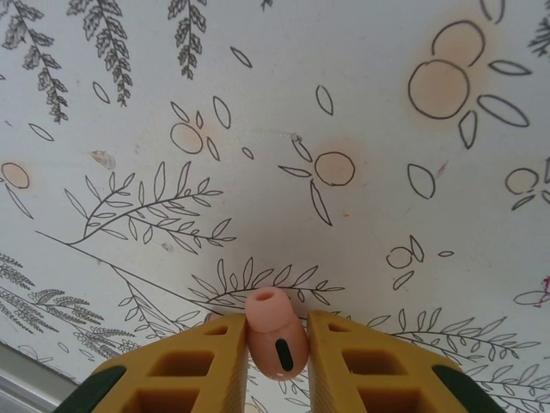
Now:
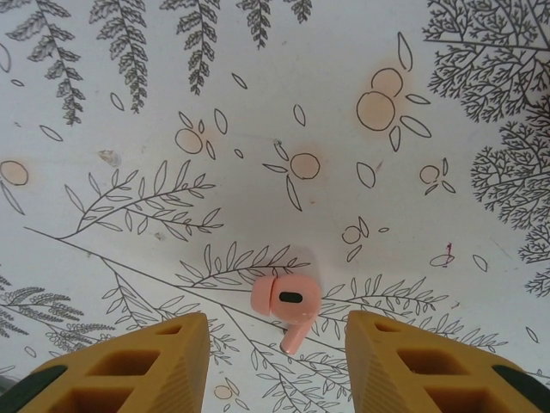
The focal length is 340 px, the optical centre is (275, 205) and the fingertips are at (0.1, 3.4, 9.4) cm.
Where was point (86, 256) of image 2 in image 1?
[97, 263]
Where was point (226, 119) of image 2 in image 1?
[228, 109]
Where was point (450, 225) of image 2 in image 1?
[548, 253]
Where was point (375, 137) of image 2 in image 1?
[436, 128]
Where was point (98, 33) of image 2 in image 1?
[67, 6]
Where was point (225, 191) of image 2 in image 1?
[235, 199]
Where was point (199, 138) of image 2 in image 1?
[198, 134]
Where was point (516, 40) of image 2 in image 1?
out of view
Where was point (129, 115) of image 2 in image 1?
[116, 109]
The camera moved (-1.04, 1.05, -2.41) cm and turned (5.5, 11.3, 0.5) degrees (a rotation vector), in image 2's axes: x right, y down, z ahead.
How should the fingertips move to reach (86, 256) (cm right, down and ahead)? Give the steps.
Same point in image 1: (97, 263)
Lens distortion: small
Corrected for the turn = (97, 263) rotated by (-5.5, -11.3, -0.5) degrees = (-5, 310)
Parallax in x = -5 - 86 = -91 px
Pixels from centre = -5 - 275 = -280 px
Depth = (focal length · move right - pixels from centre · move ahead) / parallax = (340 · (-1.04) - (-280) · (-2.41)) / (-91) = (-353.6 - 674.8) / (-91) = -1028.4 / (-91) = 11.3 cm
Right of the camera = (x - centre x) · depth / focal length = (86 - 275) · 11.3 / 340 = -6.3 cm
Down from the camera = (y - centre y) · depth / focal length = (256 - 205) · 11.3 / 340 = 1.7 cm
From the fingertips = (right, down, depth) - fingertips = (-6.3, 1.7, 11.3) - (0.1, 3.4, 9.4) = (-6.4, -1.7, 1.9) cm
Would the fingertips close on that exact spot? no
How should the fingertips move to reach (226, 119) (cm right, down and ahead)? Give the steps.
Same point in image 1: (228, 109)
Lens distortion: small
Corrected for the turn = (228, 109) rotated by (-5.5, -11.3, -0.5) degrees = (158, 141)
Parallax in x = 158 - 226 = -68 px
Pixels from centre = 158 - 275 = -117 px
Depth = (focal length · move right - pixels from centre · move ahead) / parallax = (340 · (-1.04) - (-117) · (-2.41)) / (-68) = (-353.6 - 281.97) / (-68) = -635.57 / (-68) = 9.3 cm
Right of the camera = (x - centre x) · depth / focal length = (226 - 275) · 9.3 / 340 = -1.3 cm
Down from the camera = (y - centre y) · depth / focal length = (119 - 205) · 9.3 / 340 = -2.4 cm
From the fingertips = (right, down, depth) - fingertips = (-1.3, -2.4, 9.3) - (0.1, 3.4, 9.4) = (-1.4, -5.8, -0.1) cm
Would the fingertips close on that exact spot? no
